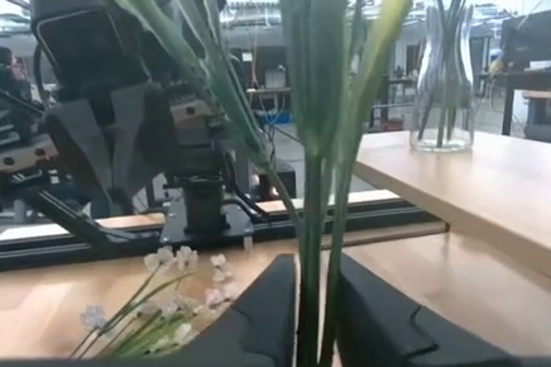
Query: Report the depth value at the pale artificial flower sprig at (149, 329).
Result: Its depth is about 38.1 cm.
Query: the move, not forward, that aims the claw at the pale artificial flower sprig at (149, 329)?
Result: Shift it 13.3 cm to the left and 18.7 cm down.
